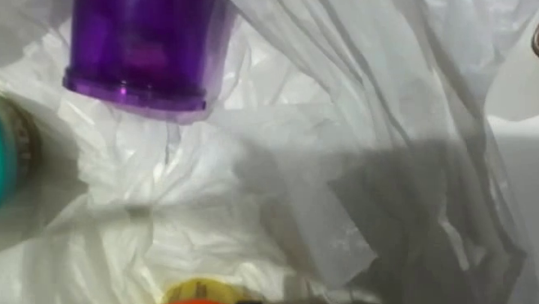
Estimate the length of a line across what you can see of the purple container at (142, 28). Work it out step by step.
True size ≈ 5.0 cm
Edge pixels: (72, 16), (227, 32)
Size in the image = √((227 - 72)² + (32 - 16)²) = 156 px
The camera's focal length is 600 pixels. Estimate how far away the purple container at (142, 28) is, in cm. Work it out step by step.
Distance from the camera = focal length · true size / size in the image = 600 · 5.0 / 156 = 19.2 cm
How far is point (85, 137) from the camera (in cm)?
21.5
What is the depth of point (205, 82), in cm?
20.3
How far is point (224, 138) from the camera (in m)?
0.21
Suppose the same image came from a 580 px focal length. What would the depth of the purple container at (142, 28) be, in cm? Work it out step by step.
Distance from the camera = focal length · true size / size in the image = 580 · 5.0 / 156 = 18.6 cm
